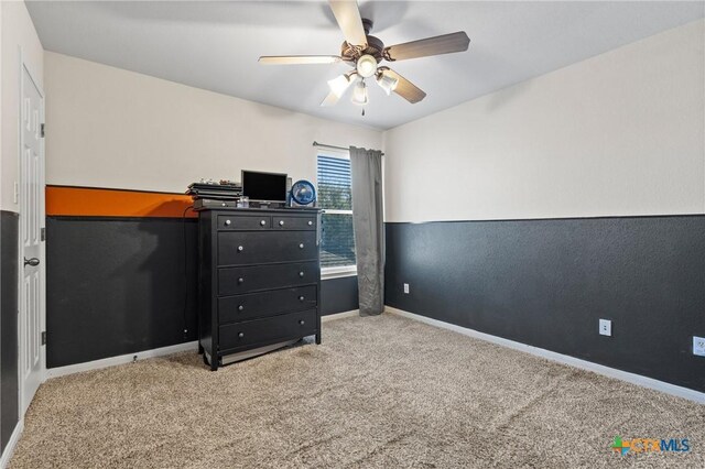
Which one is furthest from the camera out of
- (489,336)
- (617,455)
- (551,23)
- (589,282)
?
(489,336)

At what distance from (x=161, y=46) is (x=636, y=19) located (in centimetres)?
312

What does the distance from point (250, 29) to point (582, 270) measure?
2949mm

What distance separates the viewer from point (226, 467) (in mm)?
1476

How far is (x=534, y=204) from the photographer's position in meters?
2.86

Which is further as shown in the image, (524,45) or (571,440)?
(524,45)

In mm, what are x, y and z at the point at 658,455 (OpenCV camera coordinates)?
(1456, 1052, 1570)

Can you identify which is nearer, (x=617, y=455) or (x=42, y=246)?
(x=617, y=455)

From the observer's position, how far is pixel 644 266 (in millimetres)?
2262

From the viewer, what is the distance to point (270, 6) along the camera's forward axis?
1908mm

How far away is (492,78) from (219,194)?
251 cm

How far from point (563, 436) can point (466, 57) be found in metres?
2.51

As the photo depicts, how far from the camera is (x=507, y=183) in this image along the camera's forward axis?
304 centimetres

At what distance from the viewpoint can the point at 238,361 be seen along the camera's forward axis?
263 cm

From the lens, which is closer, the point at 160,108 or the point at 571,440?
the point at 571,440

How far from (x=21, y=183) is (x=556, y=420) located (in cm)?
327

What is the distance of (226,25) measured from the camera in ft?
6.90

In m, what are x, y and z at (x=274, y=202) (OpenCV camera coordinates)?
(-0.70, -0.29, 2.96)

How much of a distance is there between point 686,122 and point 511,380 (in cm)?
202

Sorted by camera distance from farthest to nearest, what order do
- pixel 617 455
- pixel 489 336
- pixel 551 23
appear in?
pixel 489 336
pixel 551 23
pixel 617 455

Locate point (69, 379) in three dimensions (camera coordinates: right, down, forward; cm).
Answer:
(-200, 103, 234)

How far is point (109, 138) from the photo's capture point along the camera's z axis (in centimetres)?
262

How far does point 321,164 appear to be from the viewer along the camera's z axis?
3.93 metres
